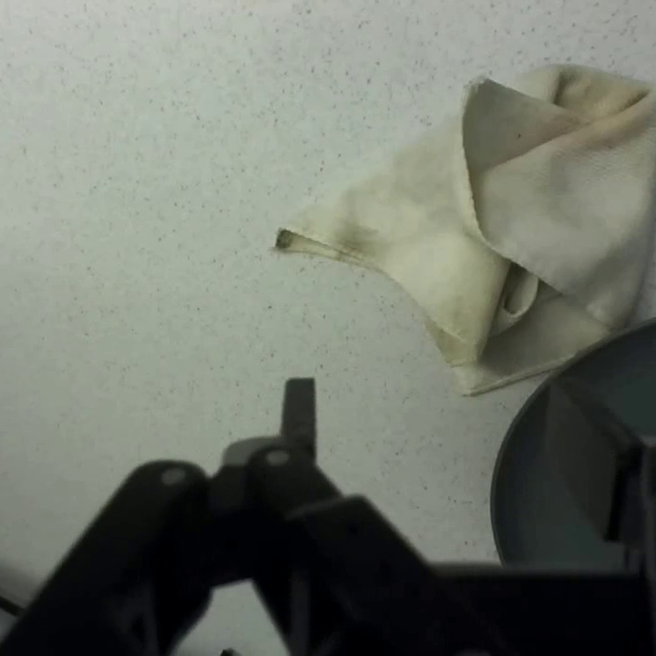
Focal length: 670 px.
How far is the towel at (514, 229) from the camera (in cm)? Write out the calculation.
Real size ≈ 14.7 cm
Edges: (437, 127), (598, 340)
Size in the image = √((598 - 437)² + (340 - 127)²) = 267 px
Depth = focal length · real size / size in the image = 670 · 14.7 / 267 = 36.9 cm
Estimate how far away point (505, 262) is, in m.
0.373
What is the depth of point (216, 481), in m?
0.124
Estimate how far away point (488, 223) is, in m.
0.361
